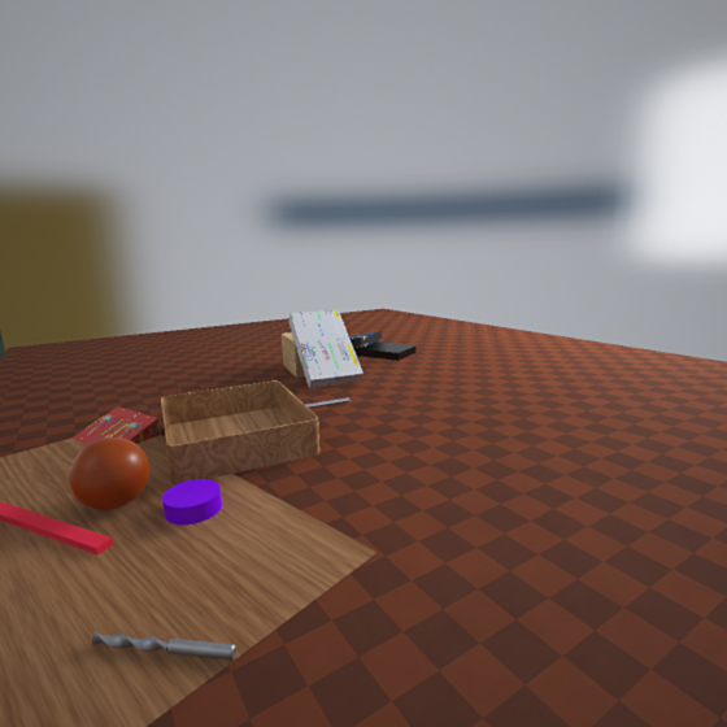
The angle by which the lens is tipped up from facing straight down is 76 deg.
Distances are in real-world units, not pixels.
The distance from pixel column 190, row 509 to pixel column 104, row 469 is 72 millimetres.
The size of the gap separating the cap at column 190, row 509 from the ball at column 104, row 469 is 21 millimetres.
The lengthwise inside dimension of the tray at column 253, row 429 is 158 millimetres.
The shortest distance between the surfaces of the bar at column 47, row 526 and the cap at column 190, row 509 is 39 millimetres.
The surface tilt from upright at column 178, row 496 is 90 deg.
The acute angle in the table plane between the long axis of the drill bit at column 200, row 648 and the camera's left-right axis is 8 deg.
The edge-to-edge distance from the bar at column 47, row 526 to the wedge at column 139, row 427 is 108 millimetres.
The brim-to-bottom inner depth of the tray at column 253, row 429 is 36 millimetres.
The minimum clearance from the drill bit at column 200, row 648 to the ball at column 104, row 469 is 123 millimetres.
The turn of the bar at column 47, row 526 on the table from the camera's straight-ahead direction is 66 deg.
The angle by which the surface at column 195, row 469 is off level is 90 deg.
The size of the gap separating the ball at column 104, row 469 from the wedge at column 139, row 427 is 92 millimetres.
